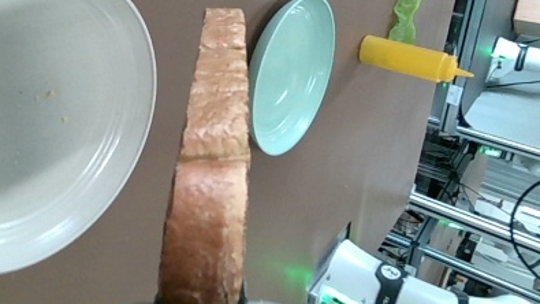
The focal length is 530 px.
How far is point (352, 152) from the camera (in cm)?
102.9
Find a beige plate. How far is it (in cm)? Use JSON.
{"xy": [17, 117], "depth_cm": 33.8}
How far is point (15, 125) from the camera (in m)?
0.34
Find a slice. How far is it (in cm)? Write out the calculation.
Location: (208, 199)
Opposite edges: (170, 201), (246, 207)
Span in pixels = √((246 − 170)² + (207 − 201)²) = 76 px
Real span ≈ 1.8 cm
Distance from the camera = focal length × real span ÷ span in pixels = 530 × 1.8 ÷ 76 = 12.6 cm
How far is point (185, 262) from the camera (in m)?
0.12
